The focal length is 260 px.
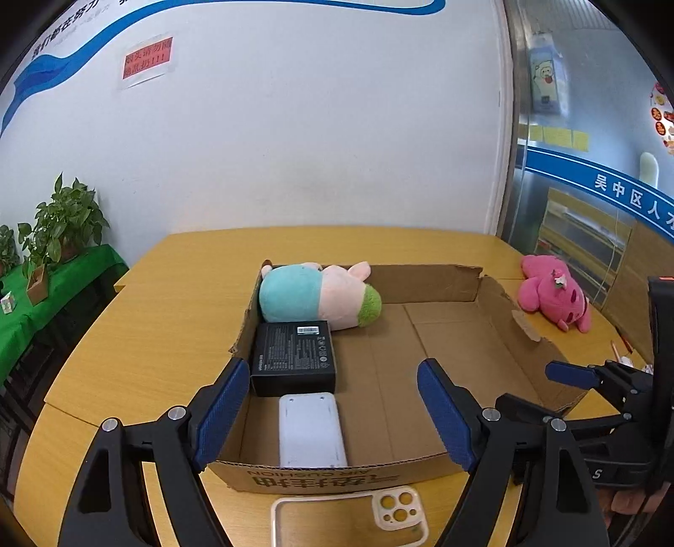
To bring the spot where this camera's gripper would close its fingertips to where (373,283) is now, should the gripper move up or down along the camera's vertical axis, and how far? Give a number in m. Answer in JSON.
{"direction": "up", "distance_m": 0.047}

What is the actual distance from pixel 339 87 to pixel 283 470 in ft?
3.132

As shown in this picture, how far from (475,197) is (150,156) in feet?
4.235

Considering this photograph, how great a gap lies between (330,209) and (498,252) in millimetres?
647

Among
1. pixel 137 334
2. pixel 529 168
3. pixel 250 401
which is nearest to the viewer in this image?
pixel 250 401

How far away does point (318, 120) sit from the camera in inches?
28.44

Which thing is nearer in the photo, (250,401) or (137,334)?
(250,401)

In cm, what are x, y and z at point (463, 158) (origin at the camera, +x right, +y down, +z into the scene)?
(50.8, -51.2, 82.1)

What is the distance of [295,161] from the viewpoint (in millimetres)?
791

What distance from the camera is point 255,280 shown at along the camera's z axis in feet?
1.841

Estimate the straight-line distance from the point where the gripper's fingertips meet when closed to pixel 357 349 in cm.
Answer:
26.3

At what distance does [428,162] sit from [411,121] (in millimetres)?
167

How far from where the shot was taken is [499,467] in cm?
4.7

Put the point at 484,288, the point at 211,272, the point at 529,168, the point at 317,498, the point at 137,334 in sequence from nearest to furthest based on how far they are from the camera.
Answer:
1. the point at 317,498
2. the point at 137,334
3. the point at 484,288
4. the point at 211,272
5. the point at 529,168

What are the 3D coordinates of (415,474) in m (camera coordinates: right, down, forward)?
(0.077, 0.174, 0.189)

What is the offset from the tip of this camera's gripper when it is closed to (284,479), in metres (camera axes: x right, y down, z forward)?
(-0.039, 0.120, 0.037)

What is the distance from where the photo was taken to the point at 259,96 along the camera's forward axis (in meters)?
0.651

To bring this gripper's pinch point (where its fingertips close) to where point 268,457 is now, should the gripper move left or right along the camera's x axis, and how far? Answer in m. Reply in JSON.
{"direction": "left", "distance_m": 0.070}

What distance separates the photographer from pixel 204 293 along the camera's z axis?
512 millimetres

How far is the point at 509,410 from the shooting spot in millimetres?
130

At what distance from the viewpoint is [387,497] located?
0.637 ft

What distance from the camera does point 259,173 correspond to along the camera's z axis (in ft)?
2.613

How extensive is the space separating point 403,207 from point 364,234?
0.210 meters

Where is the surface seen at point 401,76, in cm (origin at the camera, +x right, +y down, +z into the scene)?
(23.7, -74.5, 64.7)

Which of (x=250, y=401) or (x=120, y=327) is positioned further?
(x=120, y=327)

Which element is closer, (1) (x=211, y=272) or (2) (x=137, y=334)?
(2) (x=137, y=334)

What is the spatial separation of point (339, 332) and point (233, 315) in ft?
0.647
